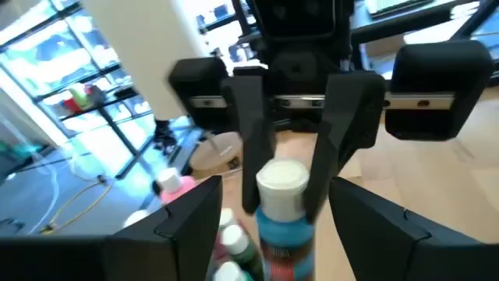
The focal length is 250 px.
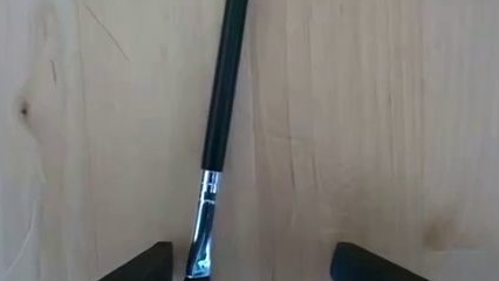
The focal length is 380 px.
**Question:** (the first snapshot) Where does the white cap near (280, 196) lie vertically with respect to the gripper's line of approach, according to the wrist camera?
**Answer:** 0.8 centimetres down

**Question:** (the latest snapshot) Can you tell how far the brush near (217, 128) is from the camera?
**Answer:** 8.9 centimetres

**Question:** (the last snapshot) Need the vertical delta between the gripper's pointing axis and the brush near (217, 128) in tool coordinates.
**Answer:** 3.9 centimetres up

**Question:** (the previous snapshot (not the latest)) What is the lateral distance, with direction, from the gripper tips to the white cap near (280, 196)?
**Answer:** 0.3 centimetres to the right

